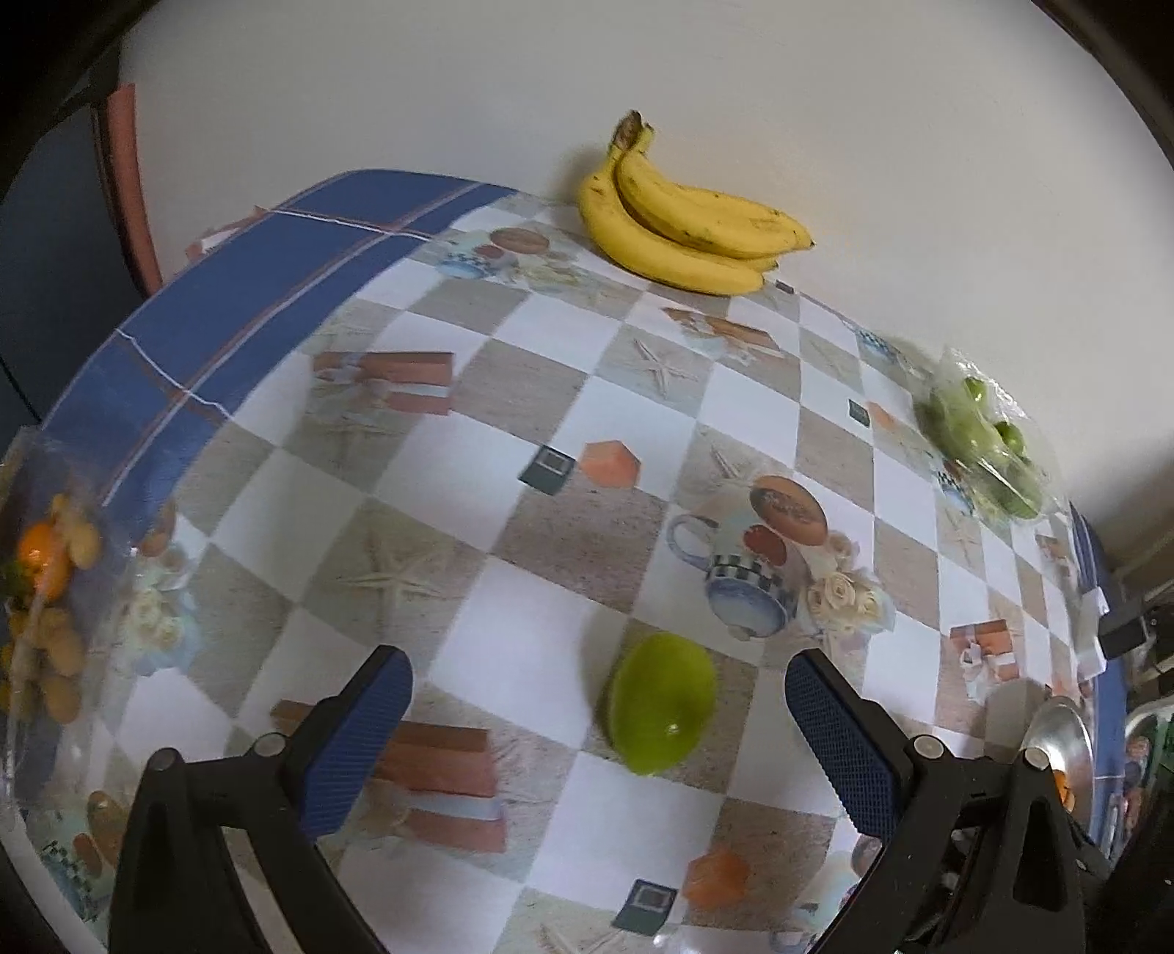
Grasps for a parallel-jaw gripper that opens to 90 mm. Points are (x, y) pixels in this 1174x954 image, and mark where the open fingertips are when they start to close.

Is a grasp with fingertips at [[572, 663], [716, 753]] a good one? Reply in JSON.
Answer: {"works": true}

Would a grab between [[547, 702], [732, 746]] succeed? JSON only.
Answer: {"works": true}

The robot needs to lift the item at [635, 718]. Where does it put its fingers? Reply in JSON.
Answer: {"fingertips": [[579, 676], [714, 735]]}

